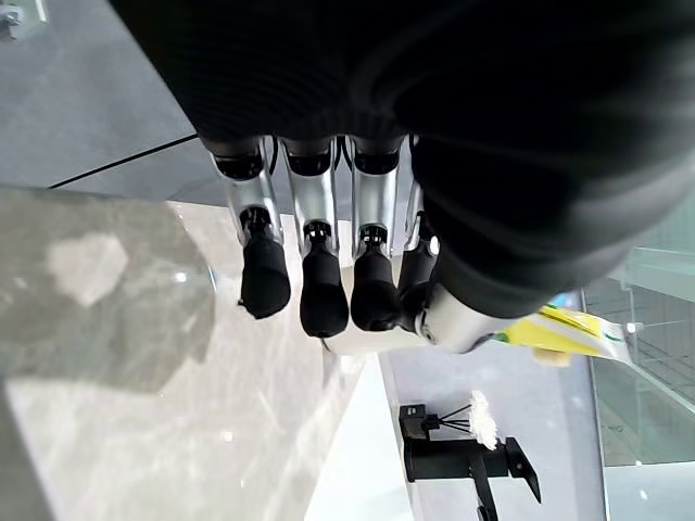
Which of the two, the point at column 53, row 148 or the point at column 104, row 351, is further from the camera?
1. the point at column 104, row 351
2. the point at column 53, row 148
-> 2
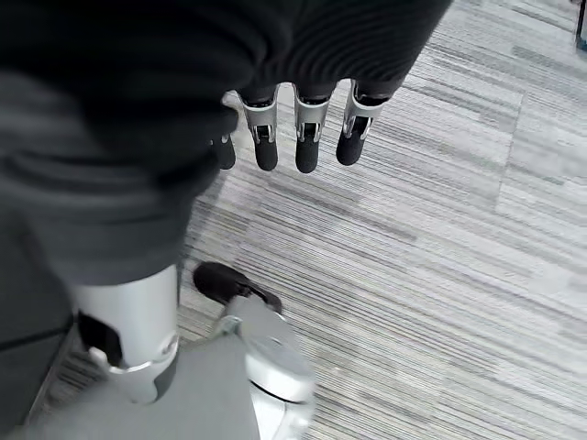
Which of the two, the point at column 525, row 28 or the point at column 313, row 55, is further from the camera?
1. the point at column 525, row 28
2. the point at column 313, row 55
-> 1
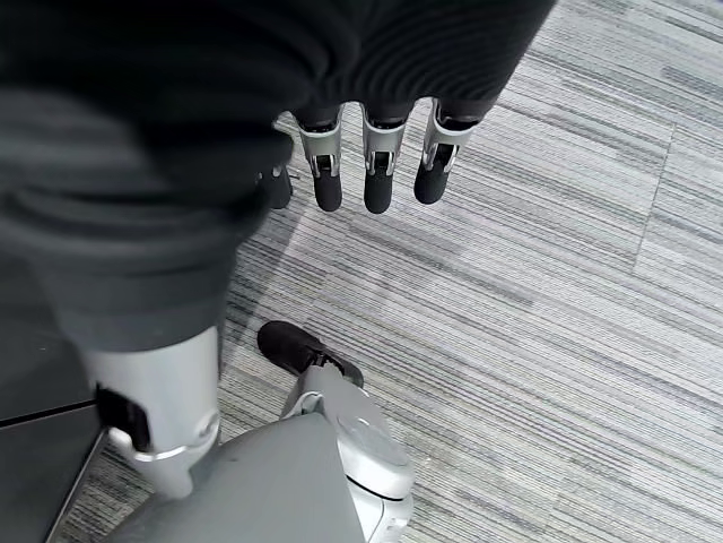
Which of the two, the point at column 671, row 516 or the point at column 119, row 309, is further from the camera?
1. the point at column 119, row 309
2. the point at column 671, row 516
-> 2
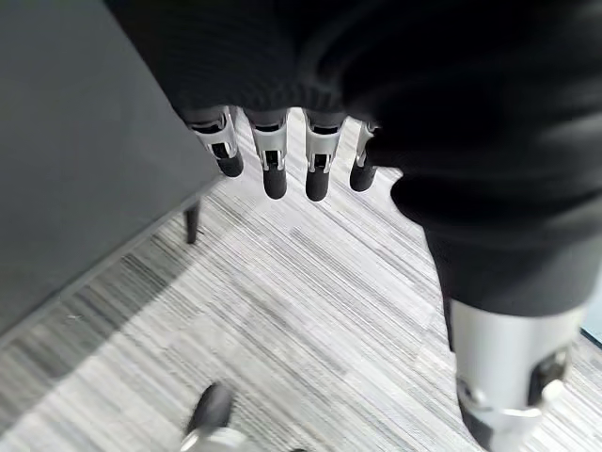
Which of the two, the point at column 133, row 138 or the point at column 300, row 232, is further from the camera?
1. the point at column 133, row 138
2. the point at column 300, row 232
-> 2
